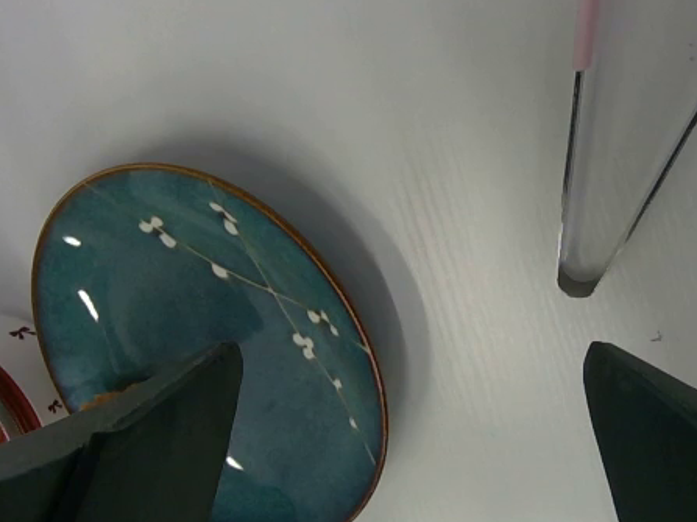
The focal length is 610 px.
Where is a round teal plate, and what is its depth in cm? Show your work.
Position in the image: (159, 261)
Opposite edges: (56, 206), (372, 491)
Span in the image = √((372 - 56)² + (491 - 206)²) = 426 px
True span ≈ 20.7 cm
Distance from the camera = focal length · true span / span in the image = 610 · 20.7 / 426 = 29.6 cm
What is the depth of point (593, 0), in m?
0.205
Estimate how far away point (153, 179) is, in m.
0.272
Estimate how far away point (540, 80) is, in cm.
22.2
